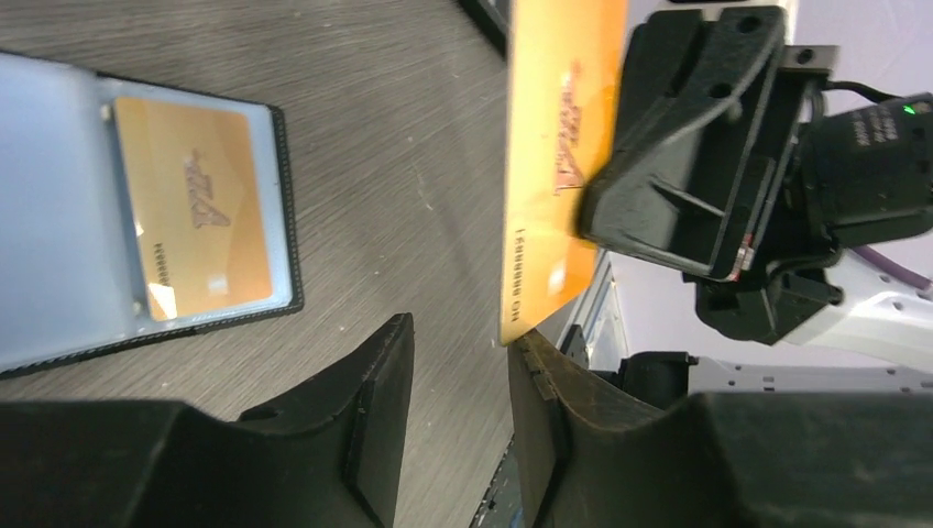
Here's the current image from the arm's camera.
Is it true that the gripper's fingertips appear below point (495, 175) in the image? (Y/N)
Y

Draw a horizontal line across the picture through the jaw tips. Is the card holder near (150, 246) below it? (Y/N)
N

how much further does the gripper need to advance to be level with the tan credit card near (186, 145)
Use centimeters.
8.1

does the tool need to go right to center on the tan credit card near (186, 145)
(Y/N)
N

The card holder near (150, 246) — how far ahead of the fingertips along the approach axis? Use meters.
0.040

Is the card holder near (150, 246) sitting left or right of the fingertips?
left

